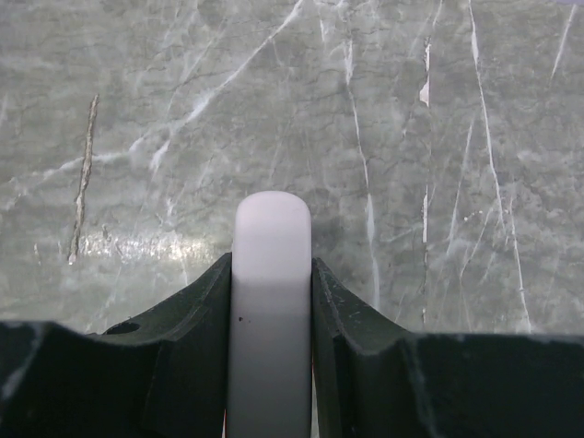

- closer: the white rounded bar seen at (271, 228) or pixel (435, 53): The white rounded bar seen at (271, 228)
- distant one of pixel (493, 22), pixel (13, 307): Pixel (493, 22)
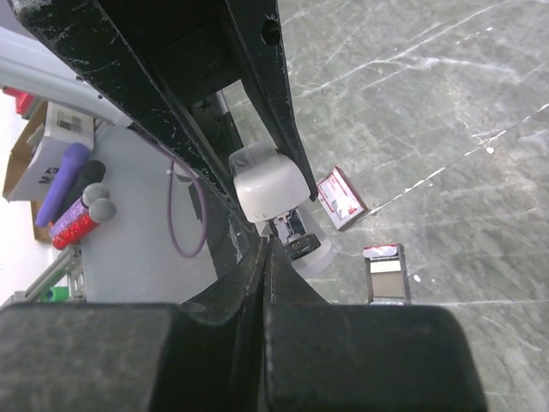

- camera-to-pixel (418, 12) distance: 39 cm
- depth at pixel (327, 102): 44 cm
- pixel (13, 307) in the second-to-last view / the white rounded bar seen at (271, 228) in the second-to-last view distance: 18 cm
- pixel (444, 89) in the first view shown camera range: 26 cm
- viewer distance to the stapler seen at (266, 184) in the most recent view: 13 cm
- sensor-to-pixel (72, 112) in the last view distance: 79 cm
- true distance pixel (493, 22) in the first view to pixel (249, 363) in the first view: 30 cm
